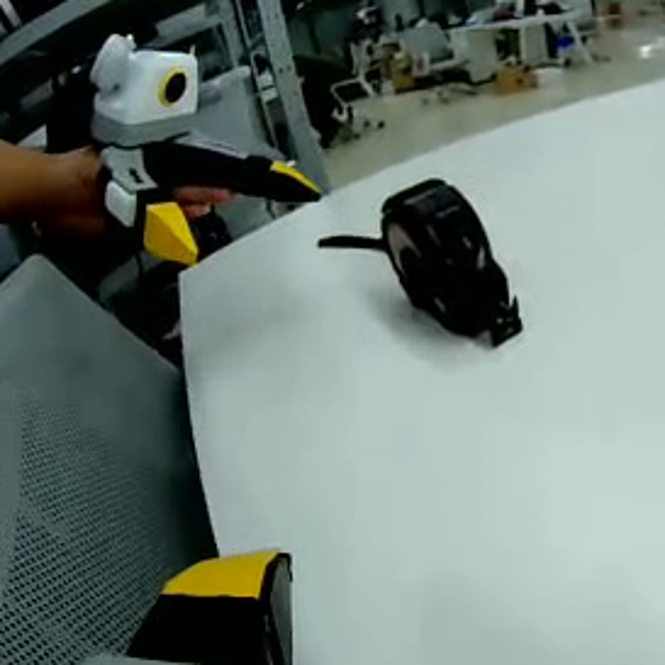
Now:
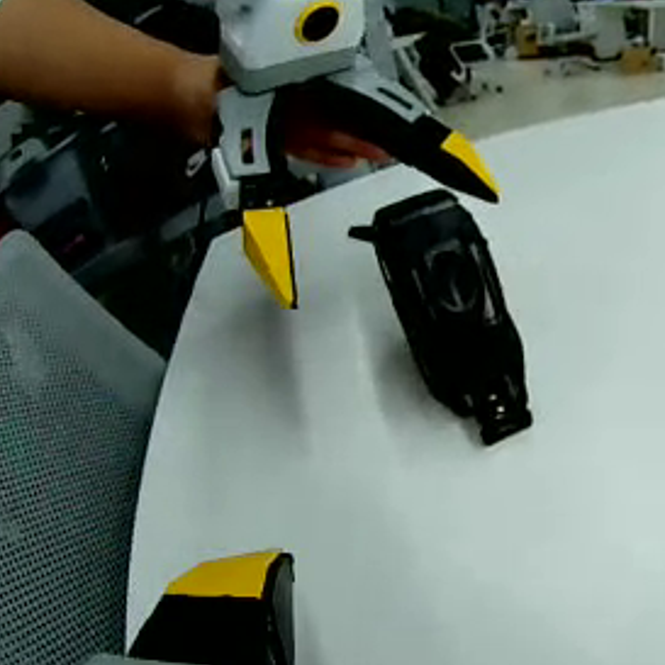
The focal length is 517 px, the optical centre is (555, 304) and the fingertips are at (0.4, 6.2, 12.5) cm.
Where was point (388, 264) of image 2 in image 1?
[406, 229]
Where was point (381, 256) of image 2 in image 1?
[395, 230]
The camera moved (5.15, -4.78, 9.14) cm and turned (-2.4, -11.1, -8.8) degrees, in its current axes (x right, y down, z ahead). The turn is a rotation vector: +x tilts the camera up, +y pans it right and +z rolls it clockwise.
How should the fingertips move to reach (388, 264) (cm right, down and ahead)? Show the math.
Same point in image 1: (406, 229)
Lens distortion: small
Corrected for the turn = (406, 229) rotated by (2.4, 11.1, 8.8) degrees = (523, 196)
Parallax in x = 523 - 388 = 135 px
Pixels from centre = 523 - 555 = -32 px
Depth = (focal length · move right - pixels from centre · move ahead) / parallax = (517 · 5.15 - (-32) · 9.14) / 135 = (2662.55 - (-292.48)) / 135 = 2955.03 / 135 = 21.9 cm
Right of the camera ≈ -7.4 cm
Down from the camera ≈ -1.8 cm
Offset = (right, down, depth) - fingertips = (-7.4, -1.8, 21.9) - (0.4, 6.2, 12.5) = (-7.8, -8.0, 9.4) cm
Would closing now pinch that exact spot? no
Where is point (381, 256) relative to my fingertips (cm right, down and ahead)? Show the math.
Same point in image 1: (395, 230)
Lens distortion: small
Corrected for the turn = (395, 230) rotated by (2.4, 11.1, 8.8) degrees = (513, 196)
Parallax in x = 513 - 381 = 132 px
Pixels from centre = 513 - 555 = -42 px
Depth = (focal length · move right - pixels from centre · move ahead) / parallax = (517 · 5.15 - (-42) · 9.14) / 132 = (2662.55 - (-383.88)) / 132 = 3046.43 / 132 = 23.1 cm
Right of the camera ≈ -8.1 cm
Down from the camera ≈ -2.2 cm
Offset = (right, down, depth) - fingertips = (-8.1, -2.2, 23.1) - (0.4, 6.2, 12.5) = (-8.5, -8.4, 10.6) cm
Would closing now pinch that exact spot? no
